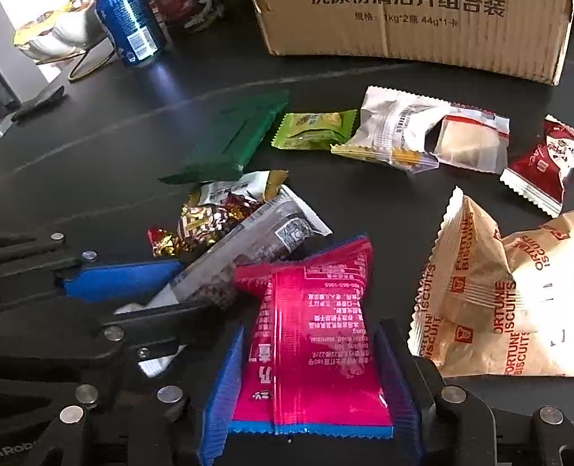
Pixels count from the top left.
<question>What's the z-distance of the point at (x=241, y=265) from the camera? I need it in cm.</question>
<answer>14.3</answer>
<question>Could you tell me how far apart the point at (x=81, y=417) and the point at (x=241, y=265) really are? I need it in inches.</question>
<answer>3.6</answer>
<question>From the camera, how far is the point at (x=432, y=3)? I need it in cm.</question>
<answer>17.0</answer>
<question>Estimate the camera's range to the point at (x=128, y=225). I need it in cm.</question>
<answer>20.3</answer>
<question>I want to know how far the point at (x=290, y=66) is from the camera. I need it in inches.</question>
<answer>10.2</answer>
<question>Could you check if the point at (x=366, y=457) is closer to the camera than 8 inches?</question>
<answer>Yes.</answer>
